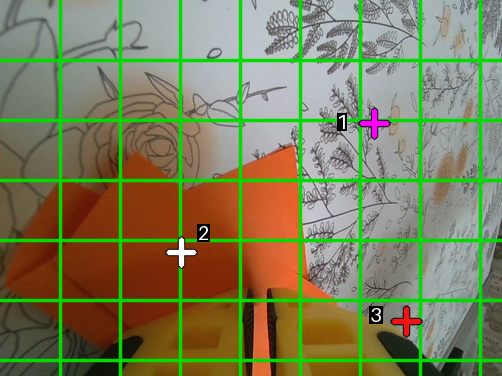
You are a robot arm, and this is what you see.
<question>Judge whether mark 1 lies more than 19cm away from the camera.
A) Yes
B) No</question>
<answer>B</answer>
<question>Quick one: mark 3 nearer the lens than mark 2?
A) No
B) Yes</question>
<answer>A</answer>
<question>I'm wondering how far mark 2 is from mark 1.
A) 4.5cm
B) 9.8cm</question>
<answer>B</answer>
